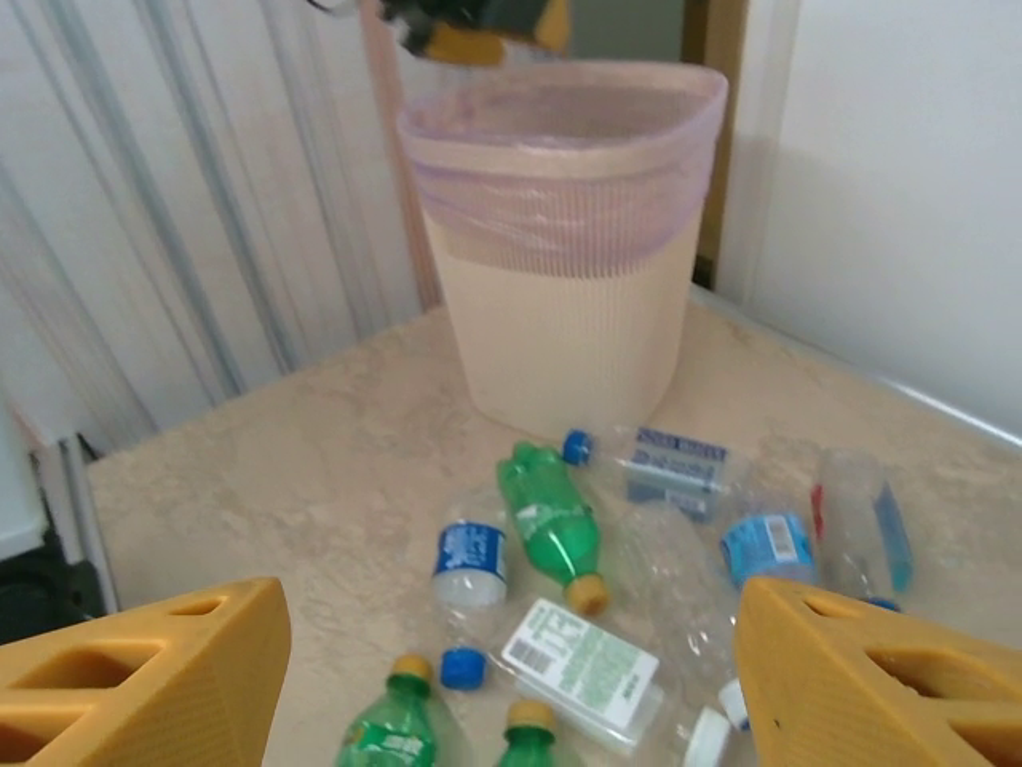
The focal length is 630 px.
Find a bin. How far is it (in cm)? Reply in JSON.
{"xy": [562, 171], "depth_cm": 43.5}
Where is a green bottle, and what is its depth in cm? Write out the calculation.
Location: (551, 515)
Edge pixels: (524, 542), (591, 514)
Apparent size = √((591 - 524)² + (542 - 514)²) = 73 px
Actual size ≈ 5.7 cm
Distance from the camera = focal length × actual size / apparent size = 630 × 5.7 / 73 = 49.2 cm
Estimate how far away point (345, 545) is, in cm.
56.1
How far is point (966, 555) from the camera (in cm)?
49.1
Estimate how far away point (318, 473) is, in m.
0.637
